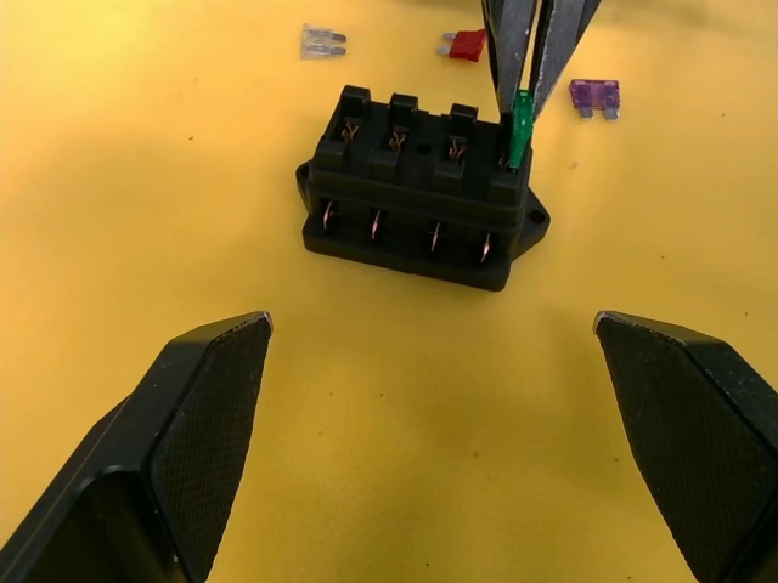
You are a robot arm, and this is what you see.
Camera directions only: what left/right, up/down and forward/back move takes the purple fuse at (595, 96) to the tan fuse at (322, 41)? (Unit: cm) Positive means right and down and forward. Format: JSON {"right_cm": -11.3, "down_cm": -3.2, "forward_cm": 1.9}
Estimate the width of the purple fuse at (595, 96): is it above 3 cm? Format: JSON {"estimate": false}
Which way, left or right, should the red fuse at (464, 45) be dragged across the image to reach the tan fuse at (322, 41)? Format: JSON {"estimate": "left"}
